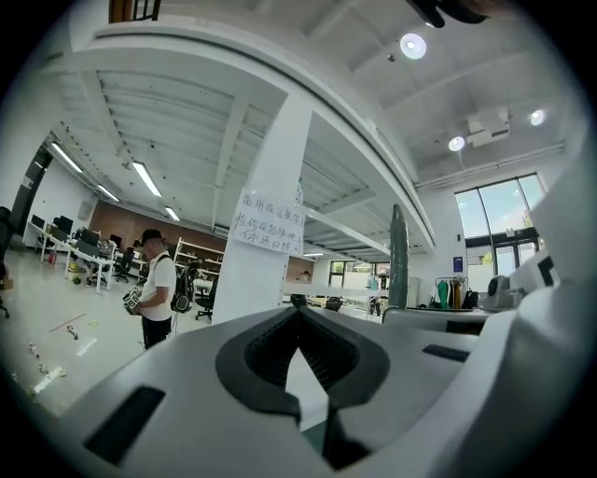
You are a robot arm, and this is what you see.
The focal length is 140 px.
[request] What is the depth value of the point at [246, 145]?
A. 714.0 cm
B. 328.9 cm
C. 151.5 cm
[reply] C
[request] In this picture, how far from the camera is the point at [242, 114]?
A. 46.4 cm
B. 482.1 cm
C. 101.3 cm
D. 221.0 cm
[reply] C
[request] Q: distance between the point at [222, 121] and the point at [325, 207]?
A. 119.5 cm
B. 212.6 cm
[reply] B
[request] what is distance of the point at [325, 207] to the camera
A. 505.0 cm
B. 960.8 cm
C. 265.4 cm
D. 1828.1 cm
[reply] C
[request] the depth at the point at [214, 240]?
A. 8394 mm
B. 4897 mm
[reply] B
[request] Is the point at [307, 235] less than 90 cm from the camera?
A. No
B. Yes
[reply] A
